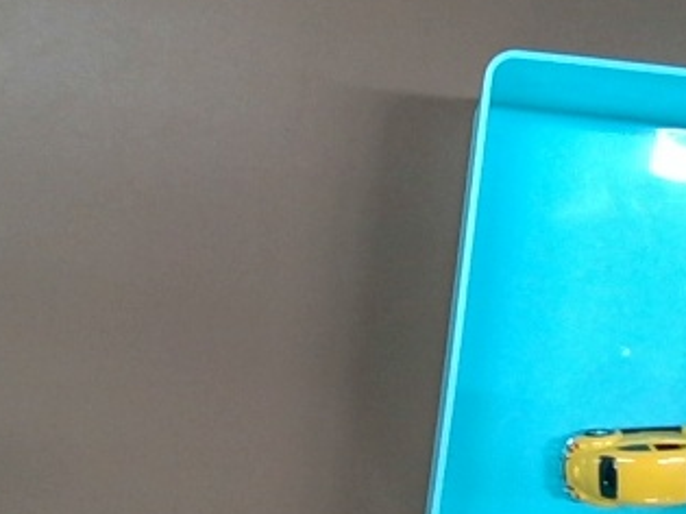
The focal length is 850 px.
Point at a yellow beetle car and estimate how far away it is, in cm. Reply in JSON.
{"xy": [650, 467], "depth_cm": 49.4}
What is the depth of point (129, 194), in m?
0.527
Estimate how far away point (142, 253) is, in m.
0.529
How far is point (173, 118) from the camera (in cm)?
52.1
